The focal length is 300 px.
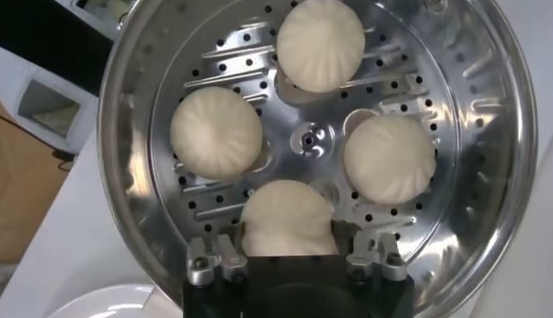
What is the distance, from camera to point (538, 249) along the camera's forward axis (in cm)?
41.8

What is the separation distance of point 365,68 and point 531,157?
0.145 metres

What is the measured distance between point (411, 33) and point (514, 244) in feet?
1.187

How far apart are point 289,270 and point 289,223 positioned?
78 mm

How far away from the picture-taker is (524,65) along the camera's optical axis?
0.203 m

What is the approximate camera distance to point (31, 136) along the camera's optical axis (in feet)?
3.826

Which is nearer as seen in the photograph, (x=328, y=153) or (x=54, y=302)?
(x=328, y=153)

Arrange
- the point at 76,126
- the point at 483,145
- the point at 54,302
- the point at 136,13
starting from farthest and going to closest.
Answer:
1. the point at 76,126
2. the point at 54,302
3. the point at 483,145
4. the point at 136,13

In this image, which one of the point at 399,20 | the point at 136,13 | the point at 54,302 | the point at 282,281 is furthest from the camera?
the point at 54,302

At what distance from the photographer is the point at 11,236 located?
1.147 m

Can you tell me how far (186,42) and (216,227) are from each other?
0.530 ft

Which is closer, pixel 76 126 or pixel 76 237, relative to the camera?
pixel 76 237

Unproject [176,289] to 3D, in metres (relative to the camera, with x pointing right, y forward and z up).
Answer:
(-0.070, 0.203, -0.091)

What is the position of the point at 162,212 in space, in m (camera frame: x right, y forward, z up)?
(-0.096, 0.249, -0.045)

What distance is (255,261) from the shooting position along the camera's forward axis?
0.531ft

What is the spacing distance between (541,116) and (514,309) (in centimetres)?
28.7

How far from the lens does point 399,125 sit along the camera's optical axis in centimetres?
23.1

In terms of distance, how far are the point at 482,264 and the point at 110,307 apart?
0.414 metres

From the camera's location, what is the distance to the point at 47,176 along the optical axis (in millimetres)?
1164

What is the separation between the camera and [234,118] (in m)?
0.227

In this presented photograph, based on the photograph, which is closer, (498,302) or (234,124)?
(234,124)

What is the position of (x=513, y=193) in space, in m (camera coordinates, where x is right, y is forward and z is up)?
(0.166, 0.201, -0.024)

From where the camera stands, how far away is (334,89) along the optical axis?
0.254m
